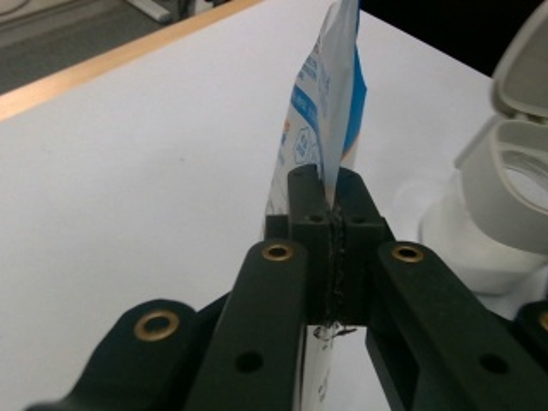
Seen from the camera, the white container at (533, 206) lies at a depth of 7 inches.
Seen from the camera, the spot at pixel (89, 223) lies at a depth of 10 inches.
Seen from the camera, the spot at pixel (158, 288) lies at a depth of 10 inches.
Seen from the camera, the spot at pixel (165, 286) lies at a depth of 10 inches.
